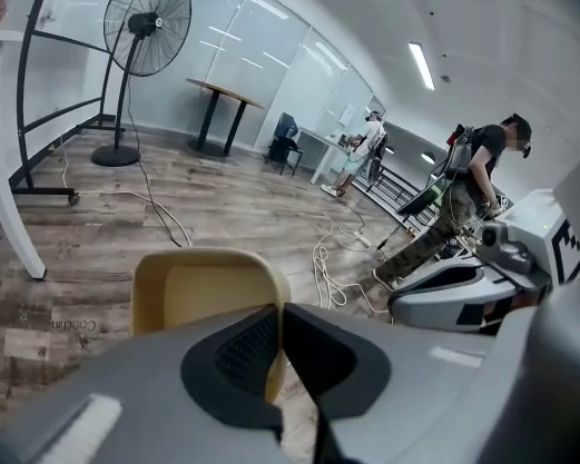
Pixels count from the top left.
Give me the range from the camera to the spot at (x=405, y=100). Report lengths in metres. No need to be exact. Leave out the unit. 3.4
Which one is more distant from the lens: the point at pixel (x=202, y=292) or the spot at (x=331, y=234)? spot at (x=331, y=234)
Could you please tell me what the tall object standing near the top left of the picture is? It is a black pedestal fan with a round wire cage.
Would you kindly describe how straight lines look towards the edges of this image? The image has strong wide-angle distortion, so lines look curved and tilted towards the edges.
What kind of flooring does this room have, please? Wood-look plank flooring
